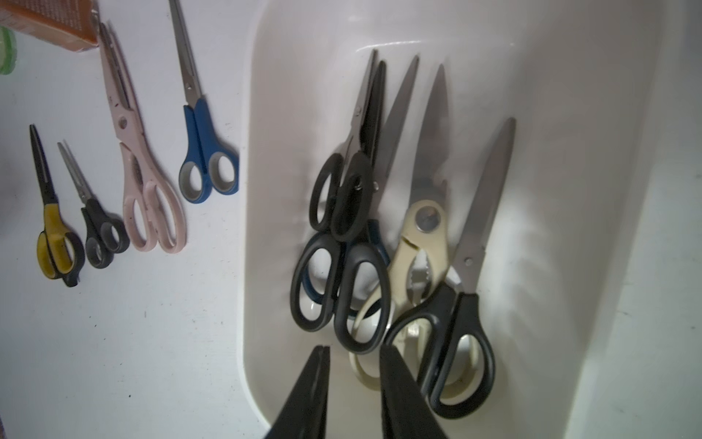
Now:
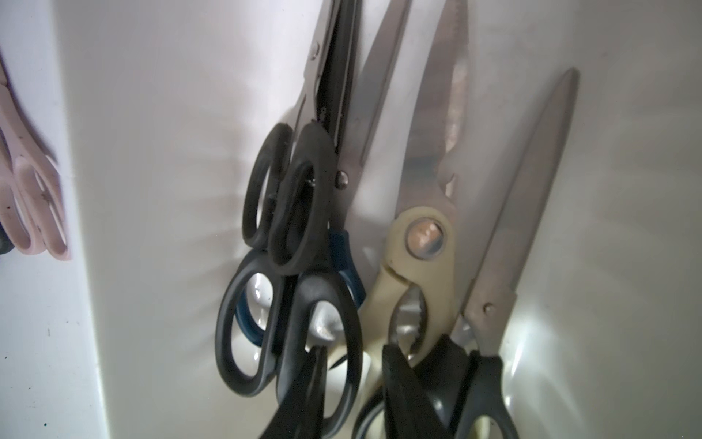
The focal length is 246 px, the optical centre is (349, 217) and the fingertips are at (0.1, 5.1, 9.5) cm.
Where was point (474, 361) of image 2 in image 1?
[460, 296]
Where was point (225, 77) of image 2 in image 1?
[304, 128]
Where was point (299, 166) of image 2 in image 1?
[351, 177]
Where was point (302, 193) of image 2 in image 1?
[351, 195]
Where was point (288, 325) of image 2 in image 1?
[342, 278]
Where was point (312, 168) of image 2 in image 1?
[358, 178]
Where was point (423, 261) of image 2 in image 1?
[426, 234]
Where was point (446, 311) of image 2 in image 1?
[442, 267]
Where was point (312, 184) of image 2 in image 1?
[358, 188]
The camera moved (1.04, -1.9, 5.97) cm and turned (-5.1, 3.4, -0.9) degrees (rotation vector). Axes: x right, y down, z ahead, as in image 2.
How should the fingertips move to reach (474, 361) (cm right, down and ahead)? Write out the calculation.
Same point in image 1: (460, 296)
Lens distortion: small
Corrected for the turn = (460, 296) rotated by (5.1, -3.4, 0.9) degrees = (439, 272)
Shift in y = 272 - 361 = -89 px
Pixels from centre = 272 - 217 = 55 px
Depth = (focal length * move down - pixels from centre * move ahead) / shift = (246 * (-1.9) - 55 * 5.97) / (-89) = (-467.4 - 328.35) / (-89) = -795.75 / (-89) = 8.9 cm
Right of the camera ≈ 4.5 cm
Down from the camera ≈ 4.9 cm
Offset = (right, down, depth) - fingertips = (4.5, 4.9, 8.9) - (0.1, 5.1, 9.5) = (4.4, -0.2, -0.6) cm
Between the fingers? maybe
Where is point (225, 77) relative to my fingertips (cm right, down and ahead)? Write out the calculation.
Same point in image 1: (304, 128)
Lens distortion: small
Corrected for the turn = (304, 128) rotated by (5.1, -3.4, 0.9) degrees = (288, 100)
Shift in x = 288 - 225 = 63 px
Pixels from centre = 288 - 349 = -61 px
Depth = (focal length * move right - pixels from centre * move ahead) / shift = (246 * 1.04 - (-61) * 5.97) / 63 = (255.84 - (-364.17)) / 63 = 620.01 / 63 = 9.8 cm
Right of the camera ≈ -5.0 cm
Down from the camera ≈ -5.2 cm
Offset = (right, down, depth) - fingertips = (-5.0, -5.2, 9.8) - (0.1, 5.1, 9.5) = (-5.1, -10.3, 0.3) cm
Between the fingers? no
